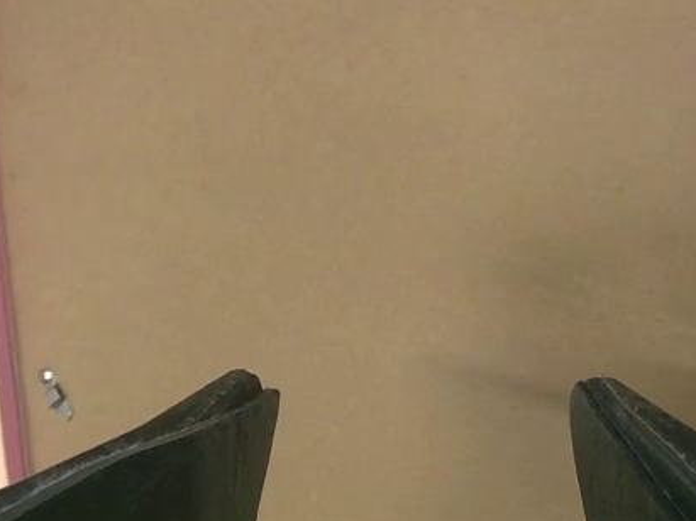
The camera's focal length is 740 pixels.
Prompt: I need to know which is nearer the camera, the spot at (385, 156) or the spot at (27, 428).
Response: the spot at (385, 156)

Prompt: What is the distance between the camera and the spot at (131, 247) (centimeters)? No need to be exact.
Response: Roughly 28 cm from the viewpoint.

Prompt: Let me know the depth of the spot at (83, 291). (in centimeters) No need to be exact.
Response: The spot at (83, 291) sits about 29 cm away.

Prompt: depth from camera for the spot at (544, 29)
(in centimeters) No need to be exact.
Response: About 20 cm.

Prompt: the spot at (153, 76) further than 10 cm from cam
Response: yes

Prompt: What is the depth value of the spot at (99, 43) (centimeters)? No need to be exact.
Response: Approximately 28 cm.

